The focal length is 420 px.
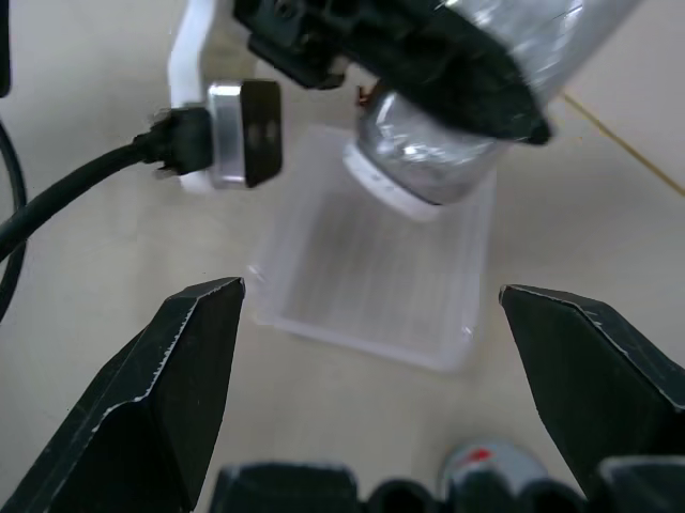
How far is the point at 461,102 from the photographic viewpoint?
0.116 metres

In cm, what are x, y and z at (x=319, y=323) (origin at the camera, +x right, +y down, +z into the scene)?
(-0.9, 3.7, 22.8)

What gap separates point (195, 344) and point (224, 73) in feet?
0.336

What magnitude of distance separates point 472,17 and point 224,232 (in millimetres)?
183

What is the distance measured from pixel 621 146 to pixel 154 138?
0.947 ft

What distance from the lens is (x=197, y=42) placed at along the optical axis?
0.130m

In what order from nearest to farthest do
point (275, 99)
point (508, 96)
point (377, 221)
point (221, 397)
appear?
point (221, 397) < point (508, 96) < point (275, 99) < point (377, 221)

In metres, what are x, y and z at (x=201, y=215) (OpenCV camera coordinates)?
(-0.082, -0.024, 0.257)

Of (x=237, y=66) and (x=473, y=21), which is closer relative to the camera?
(x=473, y=21)

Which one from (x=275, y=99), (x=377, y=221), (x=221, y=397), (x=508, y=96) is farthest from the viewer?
(x=377, y=221)

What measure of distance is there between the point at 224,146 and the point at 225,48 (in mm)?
32

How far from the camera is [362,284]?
0.239 meters

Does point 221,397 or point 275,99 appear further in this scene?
point 275,99

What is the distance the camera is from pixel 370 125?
0.136 metres

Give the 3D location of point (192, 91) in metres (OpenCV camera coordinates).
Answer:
(-0.046, -0.053, 0.135)

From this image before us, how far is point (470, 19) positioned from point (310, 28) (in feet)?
0.146

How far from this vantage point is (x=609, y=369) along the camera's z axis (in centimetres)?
6.7

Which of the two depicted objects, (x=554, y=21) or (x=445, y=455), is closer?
(x=554, y=21)

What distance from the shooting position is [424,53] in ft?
0.367

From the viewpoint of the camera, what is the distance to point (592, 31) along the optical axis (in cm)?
11.2

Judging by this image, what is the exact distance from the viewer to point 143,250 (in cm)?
24.7

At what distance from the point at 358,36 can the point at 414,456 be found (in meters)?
0.179

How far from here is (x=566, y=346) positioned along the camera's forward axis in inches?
3.05
